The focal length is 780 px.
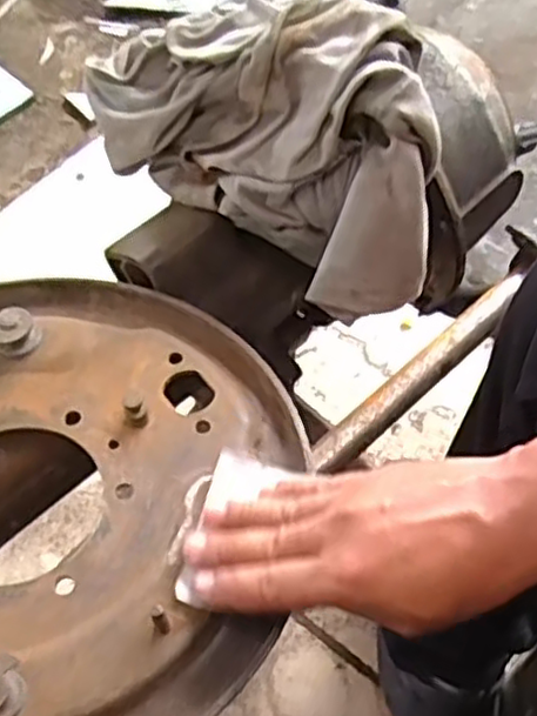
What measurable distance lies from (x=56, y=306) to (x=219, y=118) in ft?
0.48

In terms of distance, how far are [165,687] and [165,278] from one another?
248 mm

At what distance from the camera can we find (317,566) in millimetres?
324

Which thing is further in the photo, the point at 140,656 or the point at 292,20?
the point at 292,20

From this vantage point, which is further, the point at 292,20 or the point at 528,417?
the point at 292,20

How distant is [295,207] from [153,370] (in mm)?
133

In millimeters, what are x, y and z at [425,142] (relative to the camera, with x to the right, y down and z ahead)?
(87, -112, 456)

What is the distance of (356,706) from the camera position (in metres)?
0.67

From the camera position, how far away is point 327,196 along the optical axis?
1.605 feet

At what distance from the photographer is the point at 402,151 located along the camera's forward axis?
0.46 m

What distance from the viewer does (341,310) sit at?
483 millimetres

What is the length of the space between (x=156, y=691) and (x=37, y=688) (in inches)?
2.11

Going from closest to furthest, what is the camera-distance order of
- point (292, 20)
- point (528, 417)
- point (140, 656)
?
point (140, 656)
point (528, 417)
point (292, 20)

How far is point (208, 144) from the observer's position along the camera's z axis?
505mm

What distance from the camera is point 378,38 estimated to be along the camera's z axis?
0.46 m

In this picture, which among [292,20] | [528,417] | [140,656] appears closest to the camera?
[140,656]

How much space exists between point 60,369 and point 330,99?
209 millimetres

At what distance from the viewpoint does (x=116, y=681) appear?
342mm

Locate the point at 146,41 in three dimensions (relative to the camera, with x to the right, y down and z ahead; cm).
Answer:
(-7.3, -18.7, 54.7)

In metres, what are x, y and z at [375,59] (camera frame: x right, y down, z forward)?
(0.059, -0.152, 0.456)

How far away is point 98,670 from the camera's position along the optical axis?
343mm

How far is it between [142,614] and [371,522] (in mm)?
122
